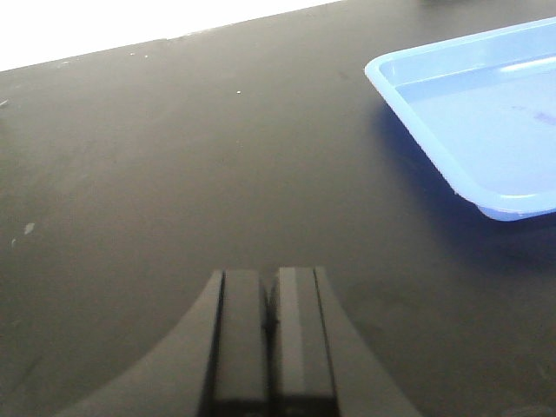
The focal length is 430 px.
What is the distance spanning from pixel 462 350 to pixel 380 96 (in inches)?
11.23

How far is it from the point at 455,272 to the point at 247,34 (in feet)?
1.79

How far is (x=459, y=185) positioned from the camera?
0.27m

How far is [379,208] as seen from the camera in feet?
1.02

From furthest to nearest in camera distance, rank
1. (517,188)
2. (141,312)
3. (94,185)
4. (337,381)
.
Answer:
(94,185), (517,188), (141,312), (337,381)

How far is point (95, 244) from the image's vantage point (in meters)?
0.34

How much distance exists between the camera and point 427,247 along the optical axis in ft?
0.90

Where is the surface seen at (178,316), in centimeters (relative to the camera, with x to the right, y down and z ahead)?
(-5.6, 7.9, 26.7)

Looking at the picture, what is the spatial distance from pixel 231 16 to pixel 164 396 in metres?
0.77

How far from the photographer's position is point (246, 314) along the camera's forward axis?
9.3 centimetres

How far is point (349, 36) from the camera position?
1.968 feet

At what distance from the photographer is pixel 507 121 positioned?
36.3 cm

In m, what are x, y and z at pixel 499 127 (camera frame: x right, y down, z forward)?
(0.192, -0.052, 0.358)

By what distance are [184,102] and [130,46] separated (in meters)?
0.29

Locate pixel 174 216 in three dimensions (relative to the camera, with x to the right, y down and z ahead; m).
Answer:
(-0.076, 0.022, 0.348)

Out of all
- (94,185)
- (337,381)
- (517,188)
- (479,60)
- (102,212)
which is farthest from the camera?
(479,60)

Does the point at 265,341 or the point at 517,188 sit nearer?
the point at 265,341

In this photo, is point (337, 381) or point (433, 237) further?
point (433, 237)

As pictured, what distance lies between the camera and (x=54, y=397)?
0.24 m

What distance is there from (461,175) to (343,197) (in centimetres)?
8.5

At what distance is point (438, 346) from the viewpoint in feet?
0.72

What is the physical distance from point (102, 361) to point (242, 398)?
211 millimetres

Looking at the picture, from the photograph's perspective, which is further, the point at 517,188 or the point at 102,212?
the point at 102,212
